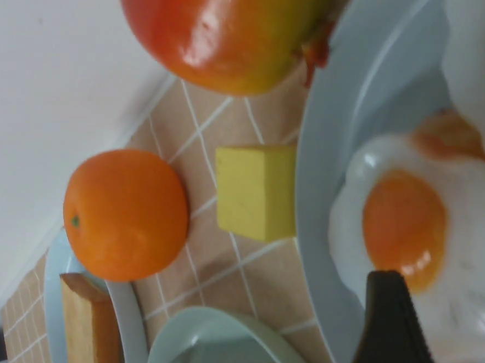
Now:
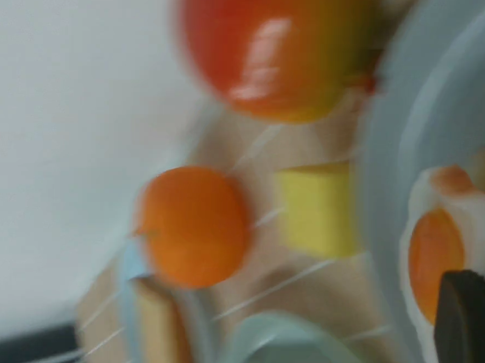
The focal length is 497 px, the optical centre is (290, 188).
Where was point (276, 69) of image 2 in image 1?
[222, 29]
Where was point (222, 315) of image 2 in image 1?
[156, 311]
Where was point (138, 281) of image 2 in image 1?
[70, 275]
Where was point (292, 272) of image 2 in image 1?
[230, 262]
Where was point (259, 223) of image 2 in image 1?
[200, 211]
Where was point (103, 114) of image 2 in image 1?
[37, 87]
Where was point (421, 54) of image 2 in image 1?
[371, 26]
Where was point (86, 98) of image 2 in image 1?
[19, 67]
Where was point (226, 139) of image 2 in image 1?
[170, 124]
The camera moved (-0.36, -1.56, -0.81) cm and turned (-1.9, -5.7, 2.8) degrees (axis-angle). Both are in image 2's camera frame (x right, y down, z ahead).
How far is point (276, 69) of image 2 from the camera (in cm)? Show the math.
Match in image 1: (222, 29)
Lens distortion: small
With the camera's turn undone = (222, 29) rotated by (1.9, 5.7, -2.8) degrees = (263, 15)
Parallax in y = 15 - 69 = -54 px
Pixels from centre = 15 - 188 = -173 px
Depth = (focal length × move down - pixels from centre × move ahead) / parallax = (497 × (-1.56) - (-173) × (-0.81)) / (-54) = (-775.32 - 140.13) / (-54) = -915.45 / (-54) = 17.0 cm
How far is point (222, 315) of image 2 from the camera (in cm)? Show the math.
Match in image 1: (156, 311)
Lens distortion: small
With the camera's turn undone = (156, 311) rotated by (1.9, 5.7, -2.8) degrees = (214, 296)
Parallax in y = 296 - 315 = -19 px
Pixels from centre = 296 - 188 = 108 px
Depth = (focal length × move down - pixels from centre × move ahead) / parallax = (497 × (-1.56) - 108 × (-0.81)) / (-19) = (-775.32 - (-87.48)) / (-19) = -687.84 / (-19) = 36.2 cm
